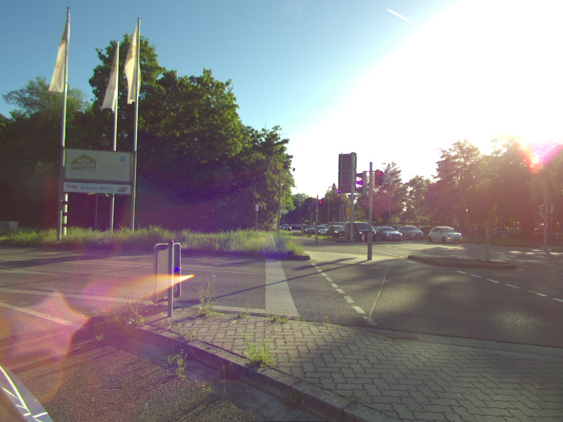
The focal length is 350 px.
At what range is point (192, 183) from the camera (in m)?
35.9

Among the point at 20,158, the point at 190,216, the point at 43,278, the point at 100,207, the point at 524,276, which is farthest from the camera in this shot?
the point at 20,158

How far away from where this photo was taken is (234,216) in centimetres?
3654

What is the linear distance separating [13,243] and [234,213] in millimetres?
20994

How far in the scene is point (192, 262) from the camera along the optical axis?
458 inches

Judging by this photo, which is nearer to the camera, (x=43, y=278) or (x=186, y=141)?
(x=43, y=278)

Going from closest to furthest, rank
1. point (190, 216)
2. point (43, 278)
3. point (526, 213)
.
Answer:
1. point (43, 278)
2. point (190, 216)
3. point (526, 213)

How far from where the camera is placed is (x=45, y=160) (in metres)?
39.7

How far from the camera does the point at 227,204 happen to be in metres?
42.6

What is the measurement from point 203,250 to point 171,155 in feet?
82.9

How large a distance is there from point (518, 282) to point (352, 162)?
22.0 metres

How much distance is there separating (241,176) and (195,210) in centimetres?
597

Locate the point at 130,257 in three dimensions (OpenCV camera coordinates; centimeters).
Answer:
(-555, 167, 1306)

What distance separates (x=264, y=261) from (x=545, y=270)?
8808 mm

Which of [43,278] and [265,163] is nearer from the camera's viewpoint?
[43,278]

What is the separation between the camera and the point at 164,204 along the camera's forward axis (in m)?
35.6

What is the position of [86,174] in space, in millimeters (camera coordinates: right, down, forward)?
(-9533, -1740, 17434)

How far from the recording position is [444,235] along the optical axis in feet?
101

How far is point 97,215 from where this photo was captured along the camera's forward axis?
39873 millimetres

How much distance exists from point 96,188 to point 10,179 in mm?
30615

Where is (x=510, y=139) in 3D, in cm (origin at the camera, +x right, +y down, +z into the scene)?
(2917, -882, 4405)

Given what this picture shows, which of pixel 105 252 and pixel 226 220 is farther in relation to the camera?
pixel 226 220

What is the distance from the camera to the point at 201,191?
36.6 metres
